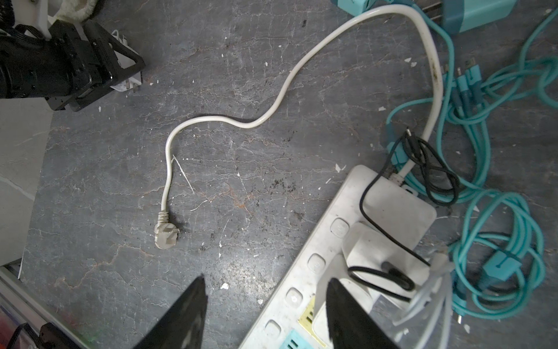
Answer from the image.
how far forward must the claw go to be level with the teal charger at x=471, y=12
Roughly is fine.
approximately 15 centimeters

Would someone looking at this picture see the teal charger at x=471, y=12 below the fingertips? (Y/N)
N

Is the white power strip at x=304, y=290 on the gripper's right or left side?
right

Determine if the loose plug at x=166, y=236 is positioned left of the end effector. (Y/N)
Y

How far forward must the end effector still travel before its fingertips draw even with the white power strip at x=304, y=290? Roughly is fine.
approximately 7 centimeters

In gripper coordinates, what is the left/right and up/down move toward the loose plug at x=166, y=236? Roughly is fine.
left by 14 centimeters; down by 11 centimeters

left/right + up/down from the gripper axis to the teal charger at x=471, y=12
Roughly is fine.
right by 18 centimeters; up by 13 centimeters

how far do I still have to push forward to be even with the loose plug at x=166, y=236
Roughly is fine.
approximately 15 centimeters

